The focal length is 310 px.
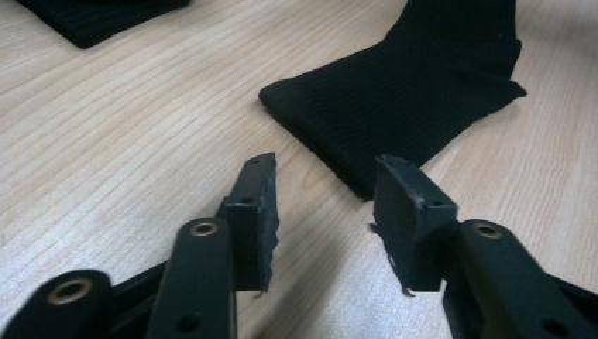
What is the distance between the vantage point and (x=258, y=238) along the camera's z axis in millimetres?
72

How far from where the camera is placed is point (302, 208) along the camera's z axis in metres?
0.125

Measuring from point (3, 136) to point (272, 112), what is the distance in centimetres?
10.6

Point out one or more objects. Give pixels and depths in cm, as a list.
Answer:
- flat sock [395, 106]: 16.0 cm

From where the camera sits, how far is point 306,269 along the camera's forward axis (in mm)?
113

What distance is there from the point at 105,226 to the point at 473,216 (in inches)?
5.91

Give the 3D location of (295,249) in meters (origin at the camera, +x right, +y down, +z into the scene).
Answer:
(-0.001, 0.030, 0.116)

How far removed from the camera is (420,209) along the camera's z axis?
72 millimetres

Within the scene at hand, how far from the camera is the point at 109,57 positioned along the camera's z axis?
0.148 metres

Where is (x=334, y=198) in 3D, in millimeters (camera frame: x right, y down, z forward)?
(15, 12, 131)

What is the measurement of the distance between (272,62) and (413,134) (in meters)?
0.084

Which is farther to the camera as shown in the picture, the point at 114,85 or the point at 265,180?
the point at 114,85

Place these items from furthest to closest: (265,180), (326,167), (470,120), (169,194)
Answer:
(470,120) → (326,167) → (169,194) → (265,180)

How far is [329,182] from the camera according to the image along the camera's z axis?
0.134 metres

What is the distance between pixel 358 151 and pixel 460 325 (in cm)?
8.3

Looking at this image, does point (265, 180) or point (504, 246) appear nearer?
point (504, 246)

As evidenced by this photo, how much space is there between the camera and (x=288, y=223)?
0.396ft

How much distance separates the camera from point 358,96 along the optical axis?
15.8 cm
